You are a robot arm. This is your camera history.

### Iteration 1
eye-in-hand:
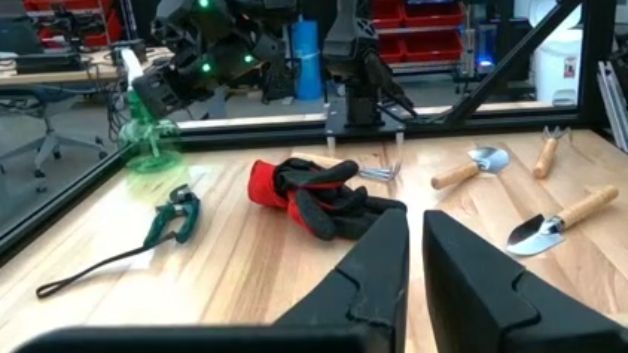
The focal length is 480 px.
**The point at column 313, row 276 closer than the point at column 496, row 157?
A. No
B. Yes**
B. Yes

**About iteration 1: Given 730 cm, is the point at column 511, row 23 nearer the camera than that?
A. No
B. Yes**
B. Yes


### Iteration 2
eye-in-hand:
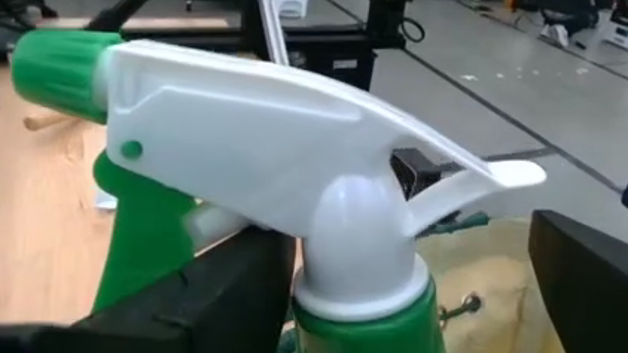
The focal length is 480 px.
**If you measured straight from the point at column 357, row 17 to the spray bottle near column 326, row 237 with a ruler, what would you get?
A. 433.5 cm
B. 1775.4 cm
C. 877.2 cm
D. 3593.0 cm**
A. 433.5 cm


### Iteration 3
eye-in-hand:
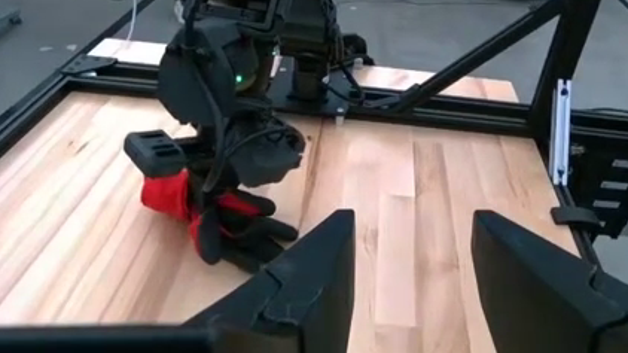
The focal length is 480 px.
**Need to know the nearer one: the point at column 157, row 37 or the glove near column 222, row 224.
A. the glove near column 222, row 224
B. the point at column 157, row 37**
A. the glove near column 222, row 224

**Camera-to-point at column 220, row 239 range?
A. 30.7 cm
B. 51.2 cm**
B. 51.2 cm


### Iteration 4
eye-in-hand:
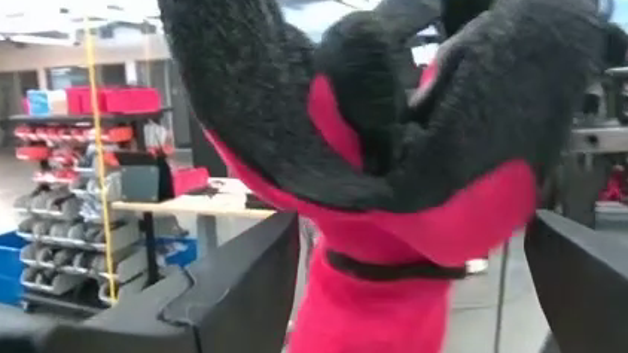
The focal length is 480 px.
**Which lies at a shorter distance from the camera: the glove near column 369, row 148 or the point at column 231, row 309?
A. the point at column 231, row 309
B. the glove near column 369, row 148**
A. the point at column 231, row 309

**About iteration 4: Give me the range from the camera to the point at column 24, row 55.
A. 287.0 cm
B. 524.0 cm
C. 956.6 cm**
B. 524.0 cm

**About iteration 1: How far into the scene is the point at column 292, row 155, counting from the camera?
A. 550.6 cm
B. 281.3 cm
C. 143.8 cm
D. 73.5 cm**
D. 73.5 cm

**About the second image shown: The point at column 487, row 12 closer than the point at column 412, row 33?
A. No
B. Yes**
A. No

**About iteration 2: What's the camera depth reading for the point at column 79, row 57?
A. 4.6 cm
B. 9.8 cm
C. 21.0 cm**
B. 9.8 cm

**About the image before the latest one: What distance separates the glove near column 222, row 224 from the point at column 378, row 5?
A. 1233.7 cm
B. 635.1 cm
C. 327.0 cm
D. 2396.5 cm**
C. 327.0 cm

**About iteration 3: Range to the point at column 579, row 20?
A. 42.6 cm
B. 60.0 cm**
B. 60.0 cm

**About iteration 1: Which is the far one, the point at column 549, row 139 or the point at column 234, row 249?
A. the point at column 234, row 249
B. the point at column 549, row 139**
B. the point at column 549, row 139

